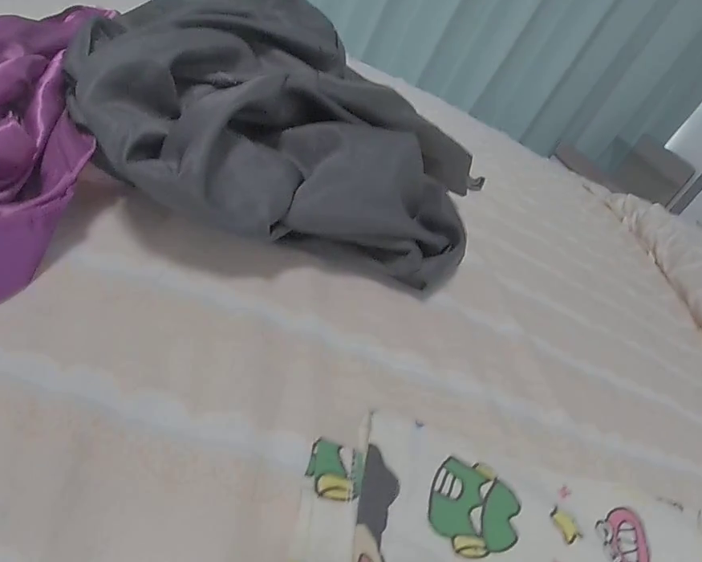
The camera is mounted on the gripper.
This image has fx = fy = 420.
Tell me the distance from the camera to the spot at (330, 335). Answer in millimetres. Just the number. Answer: 224
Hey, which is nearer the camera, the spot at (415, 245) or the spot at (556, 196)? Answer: spot at (415, 245)
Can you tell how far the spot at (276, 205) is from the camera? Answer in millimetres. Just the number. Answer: 221
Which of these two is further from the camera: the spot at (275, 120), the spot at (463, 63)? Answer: spot at (463, 63)
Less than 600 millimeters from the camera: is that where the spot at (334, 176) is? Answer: yes
